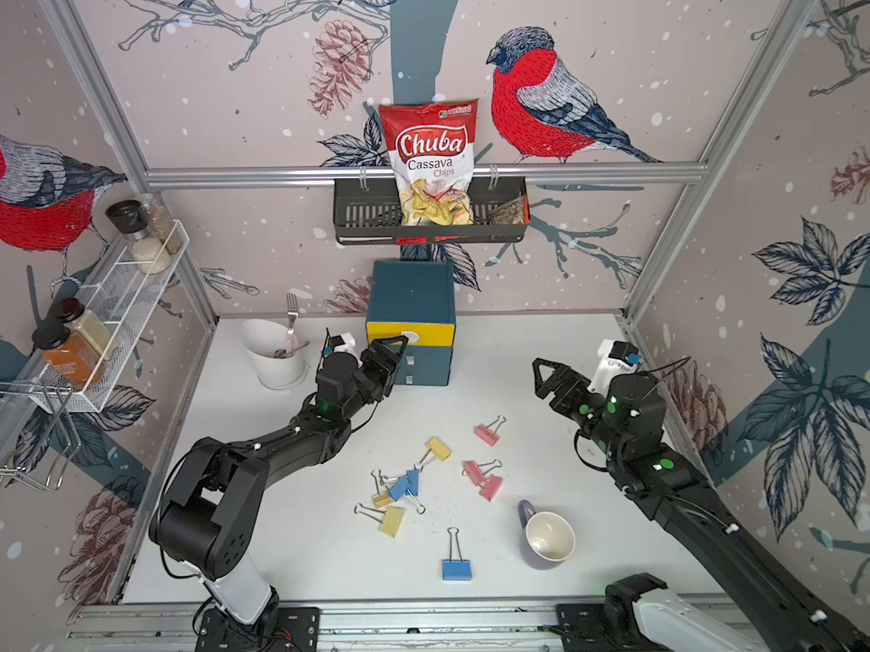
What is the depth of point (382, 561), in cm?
83.5
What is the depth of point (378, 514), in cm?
88.0
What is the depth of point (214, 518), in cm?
46.7
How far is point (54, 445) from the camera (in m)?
0.734
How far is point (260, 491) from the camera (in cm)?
49.1
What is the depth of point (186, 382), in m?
1.156
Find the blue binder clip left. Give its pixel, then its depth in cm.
(402, 483), 90.5 cm
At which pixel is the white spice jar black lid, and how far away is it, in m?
(130, 218), 0.786 m
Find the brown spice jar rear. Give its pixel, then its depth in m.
(159, 222), 0.861 m
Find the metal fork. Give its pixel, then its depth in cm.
(292, 299), 103.4 cm
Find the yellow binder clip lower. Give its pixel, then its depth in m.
(391, 519), 0.859 m
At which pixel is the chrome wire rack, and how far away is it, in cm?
(58, 482), 64.5 cm
